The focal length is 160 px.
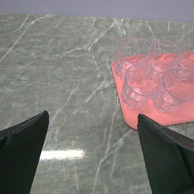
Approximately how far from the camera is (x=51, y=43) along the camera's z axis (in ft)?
1.625

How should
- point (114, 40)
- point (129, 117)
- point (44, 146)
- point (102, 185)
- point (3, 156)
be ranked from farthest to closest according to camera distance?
point (114, 40) → point (129, 117) → point (44, 146) → point (102, 185) → point (3, 156)

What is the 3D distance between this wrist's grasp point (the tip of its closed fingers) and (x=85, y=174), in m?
0.237

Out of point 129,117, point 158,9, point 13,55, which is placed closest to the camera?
point 129,117

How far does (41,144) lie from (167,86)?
407mm

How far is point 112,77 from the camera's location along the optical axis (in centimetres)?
45.3

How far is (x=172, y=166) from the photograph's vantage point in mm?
77

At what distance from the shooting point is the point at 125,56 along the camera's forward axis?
1.612ft

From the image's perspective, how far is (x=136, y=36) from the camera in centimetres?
53.8

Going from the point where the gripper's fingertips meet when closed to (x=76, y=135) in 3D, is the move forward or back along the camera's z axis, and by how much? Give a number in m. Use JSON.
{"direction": "forward", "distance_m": 0.222}

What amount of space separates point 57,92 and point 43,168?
18.3 centimetres

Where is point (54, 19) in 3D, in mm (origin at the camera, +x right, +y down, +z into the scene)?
(-146, -267, 546)

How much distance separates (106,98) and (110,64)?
117 millimetres

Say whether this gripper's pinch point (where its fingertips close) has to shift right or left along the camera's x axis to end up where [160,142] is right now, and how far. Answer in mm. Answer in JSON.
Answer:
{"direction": "right", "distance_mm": 42}

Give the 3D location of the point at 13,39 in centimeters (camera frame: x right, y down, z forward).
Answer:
(-26.0, -17.7, 49.1)

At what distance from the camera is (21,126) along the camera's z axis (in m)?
0.106

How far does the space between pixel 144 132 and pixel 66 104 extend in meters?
0.304

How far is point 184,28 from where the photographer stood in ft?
1.898

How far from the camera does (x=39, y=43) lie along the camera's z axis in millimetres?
493

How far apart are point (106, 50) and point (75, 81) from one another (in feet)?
0.483

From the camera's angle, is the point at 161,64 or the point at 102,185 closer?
the point at 102,185

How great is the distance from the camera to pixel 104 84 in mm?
440

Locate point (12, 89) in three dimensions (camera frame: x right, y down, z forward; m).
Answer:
(-0.221, -0.021, 0.414)

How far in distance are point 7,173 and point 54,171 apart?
277mm

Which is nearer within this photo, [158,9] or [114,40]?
[114,40]

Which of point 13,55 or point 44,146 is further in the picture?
point 13,55

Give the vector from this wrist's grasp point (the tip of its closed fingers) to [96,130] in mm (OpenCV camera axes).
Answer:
(2, 61, 231)
